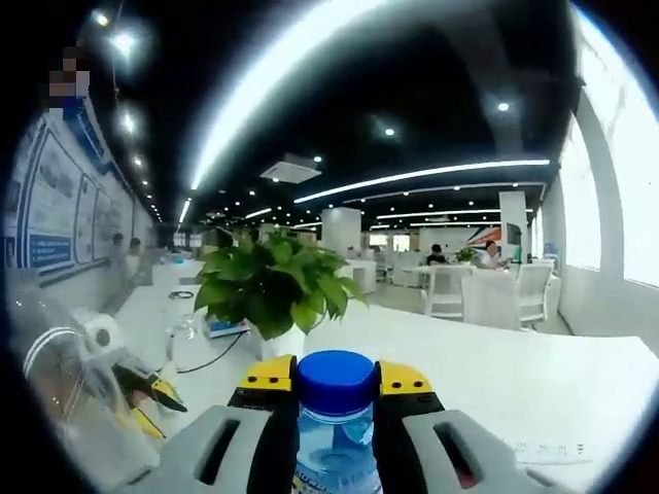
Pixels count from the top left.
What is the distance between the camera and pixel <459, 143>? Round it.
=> Close to 269cm.
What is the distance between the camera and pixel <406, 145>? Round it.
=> Close to 301cm.
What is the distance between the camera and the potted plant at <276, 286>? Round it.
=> Close to 39cm.
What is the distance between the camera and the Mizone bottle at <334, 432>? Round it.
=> Close to 8cm.
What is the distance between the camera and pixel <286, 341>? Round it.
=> Close to 46cm.
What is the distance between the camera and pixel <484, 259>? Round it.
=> Close to 314cm.
